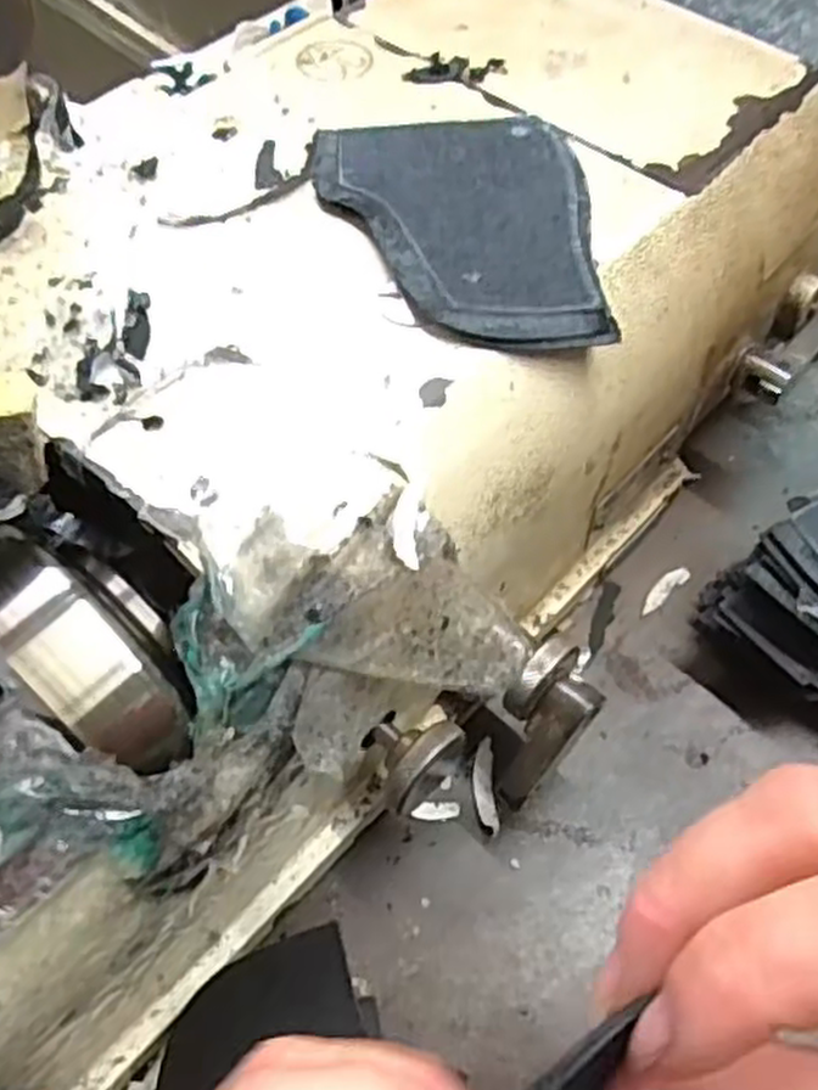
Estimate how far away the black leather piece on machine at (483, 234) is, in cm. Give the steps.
Edges: (319, 200), (591, 200)
Real size ~ 9.4 cm
Size in pixels = 591 - 319 = 272 px
Focal length ~ 910 px
Distance from the camera = focal length * real size / size in pixels = 910 * 9.4 / 272 = 31.4 cm
